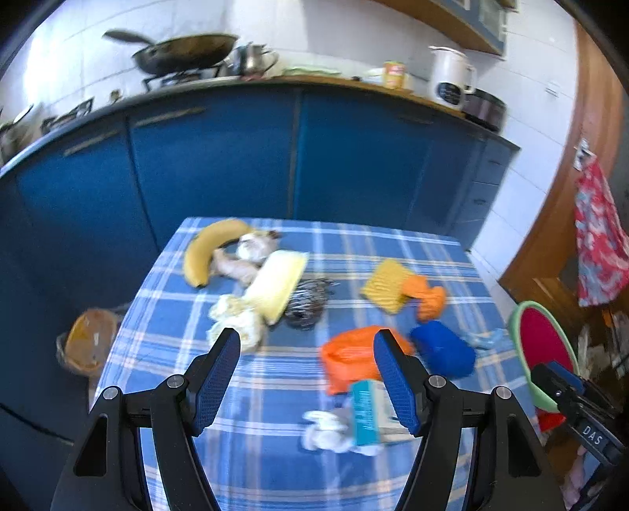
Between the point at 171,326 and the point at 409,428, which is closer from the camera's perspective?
the point at 409,428

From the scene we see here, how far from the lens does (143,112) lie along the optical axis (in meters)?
0.340

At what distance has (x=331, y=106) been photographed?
0.508m

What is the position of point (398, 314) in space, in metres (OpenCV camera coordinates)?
(0.108, 0.075, 0.294)

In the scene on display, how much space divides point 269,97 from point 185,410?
0.555m

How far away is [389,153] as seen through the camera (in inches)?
26.09

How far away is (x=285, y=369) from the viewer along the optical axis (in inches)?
8.91

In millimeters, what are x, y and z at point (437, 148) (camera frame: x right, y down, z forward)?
(434, -381, 718)

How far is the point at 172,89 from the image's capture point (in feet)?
1.111

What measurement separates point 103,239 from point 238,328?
0.537 meters

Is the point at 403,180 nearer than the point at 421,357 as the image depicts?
No

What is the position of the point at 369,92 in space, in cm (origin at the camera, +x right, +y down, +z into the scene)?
(14.2, -41.9, 50.9)

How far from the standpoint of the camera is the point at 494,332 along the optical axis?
0.886 feet

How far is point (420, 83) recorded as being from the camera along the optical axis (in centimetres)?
101.1

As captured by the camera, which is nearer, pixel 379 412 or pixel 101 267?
pixel 379 412

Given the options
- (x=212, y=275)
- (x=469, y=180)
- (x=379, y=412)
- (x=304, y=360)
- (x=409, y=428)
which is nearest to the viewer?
(x=409, y=428)

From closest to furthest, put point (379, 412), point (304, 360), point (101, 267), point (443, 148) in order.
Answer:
point (379, 412) < point (304, 360) < point (101, 267) < point (443, 148)

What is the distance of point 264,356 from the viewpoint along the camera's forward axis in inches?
9.24

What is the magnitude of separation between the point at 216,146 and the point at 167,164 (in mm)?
117

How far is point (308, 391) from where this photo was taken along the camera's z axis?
0.210 metres

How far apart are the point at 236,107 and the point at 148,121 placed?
19.0cm

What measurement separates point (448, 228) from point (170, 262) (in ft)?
3.859

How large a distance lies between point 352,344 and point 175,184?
506mm
